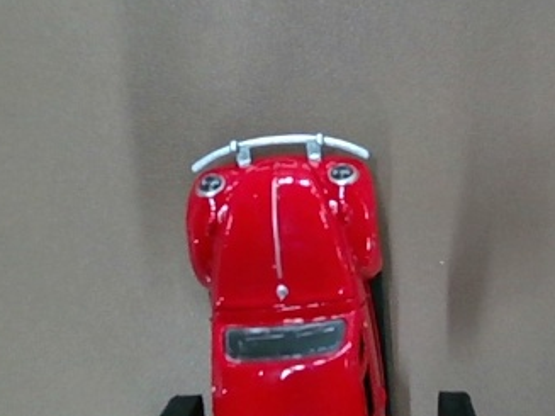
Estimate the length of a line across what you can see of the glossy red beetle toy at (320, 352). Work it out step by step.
True span ≈ 3.9 cm
Edge pixels: (212, 363), (381, 346)
Span in pixels = √((381 - 212)² + (363 - 346)²) = 170 px
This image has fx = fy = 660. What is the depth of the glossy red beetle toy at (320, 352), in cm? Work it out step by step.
Distance = focal length × true span / span in pixels = 660 × 3.9 / 170 = 15.1 cm
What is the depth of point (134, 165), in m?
0.169
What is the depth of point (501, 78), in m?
0.167
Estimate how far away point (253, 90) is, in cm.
16.7
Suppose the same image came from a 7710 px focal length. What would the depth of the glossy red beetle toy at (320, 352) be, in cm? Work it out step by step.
Distance = focal length × true span / span in pixels = 7710 × 3.9 / 170 = 176.9 cm
